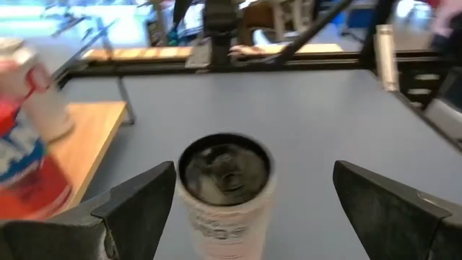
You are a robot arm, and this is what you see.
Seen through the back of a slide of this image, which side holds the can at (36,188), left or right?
Right.
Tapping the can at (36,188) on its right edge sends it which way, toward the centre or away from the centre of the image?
Away from the centre.
